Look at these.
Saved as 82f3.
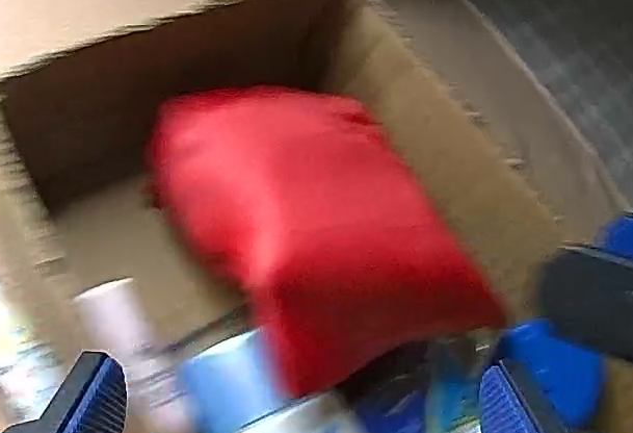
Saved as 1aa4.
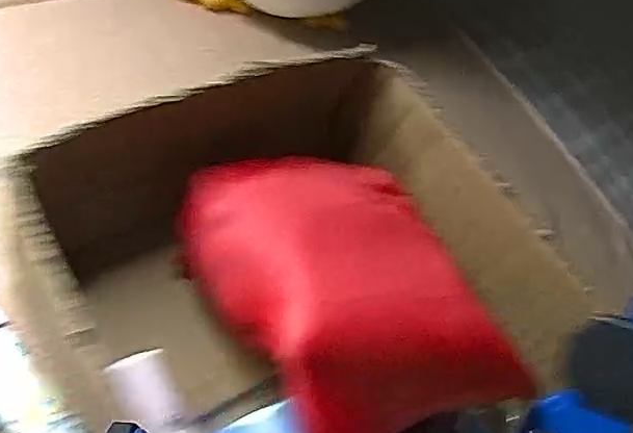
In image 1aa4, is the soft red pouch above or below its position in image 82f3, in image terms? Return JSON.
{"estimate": "below"}
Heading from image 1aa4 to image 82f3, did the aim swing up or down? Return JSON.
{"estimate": "down"}
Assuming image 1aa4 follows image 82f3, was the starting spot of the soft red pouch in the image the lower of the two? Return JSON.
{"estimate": "no"}
